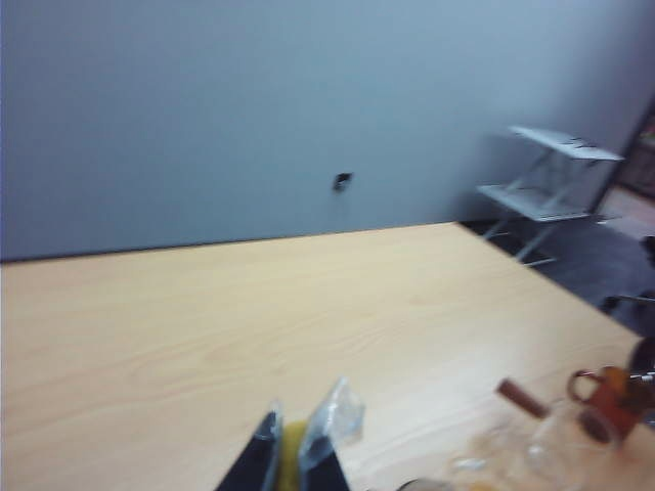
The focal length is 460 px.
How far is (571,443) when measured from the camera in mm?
472

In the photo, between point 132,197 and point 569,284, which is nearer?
point 132,197

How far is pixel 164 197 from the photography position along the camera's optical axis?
5.554ft

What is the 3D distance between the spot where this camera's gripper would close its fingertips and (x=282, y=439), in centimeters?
0.4

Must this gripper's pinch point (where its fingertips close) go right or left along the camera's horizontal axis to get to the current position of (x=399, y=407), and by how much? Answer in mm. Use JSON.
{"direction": "right", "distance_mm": 70}

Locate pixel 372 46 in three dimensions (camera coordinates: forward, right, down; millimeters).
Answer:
(1946, 149, -836)

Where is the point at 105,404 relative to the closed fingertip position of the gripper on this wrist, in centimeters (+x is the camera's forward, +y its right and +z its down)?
(26.0, -16.5, 8.2)

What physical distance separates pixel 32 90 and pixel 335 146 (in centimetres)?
118.3

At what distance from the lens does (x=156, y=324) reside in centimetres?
44.6

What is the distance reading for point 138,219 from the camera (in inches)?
65.95

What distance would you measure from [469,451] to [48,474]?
0.331 metres

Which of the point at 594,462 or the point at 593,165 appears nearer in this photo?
the point at 594,462

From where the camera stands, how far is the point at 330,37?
5.911 ft

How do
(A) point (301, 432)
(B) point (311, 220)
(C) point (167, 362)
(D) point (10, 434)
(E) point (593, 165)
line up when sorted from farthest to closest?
(E) point (593, 165) > (B) point (311, 220) > (C) point (167, 362) > (D) point (10, 434) > (A) point (301, 432)

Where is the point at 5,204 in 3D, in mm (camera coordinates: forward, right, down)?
(1388, -984, -127)

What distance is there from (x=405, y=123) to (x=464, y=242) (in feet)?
5.111

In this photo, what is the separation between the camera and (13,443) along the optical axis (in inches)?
12.08

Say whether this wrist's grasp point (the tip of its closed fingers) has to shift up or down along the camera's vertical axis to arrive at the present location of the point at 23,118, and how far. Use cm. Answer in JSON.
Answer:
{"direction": "up", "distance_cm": 39.9}

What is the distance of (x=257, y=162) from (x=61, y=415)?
5.304 ft

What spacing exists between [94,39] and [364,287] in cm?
118.6

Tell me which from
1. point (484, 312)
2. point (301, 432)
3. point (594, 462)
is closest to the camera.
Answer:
point (301, 432)

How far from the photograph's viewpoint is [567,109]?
3.215 metres

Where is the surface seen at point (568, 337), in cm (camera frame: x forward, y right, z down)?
(67.3, 33.4, 13.0)

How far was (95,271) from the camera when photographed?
0.491 meters

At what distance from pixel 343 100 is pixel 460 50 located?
726mm

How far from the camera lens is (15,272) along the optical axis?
0.454 m

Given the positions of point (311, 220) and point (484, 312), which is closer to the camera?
point (484, 312)
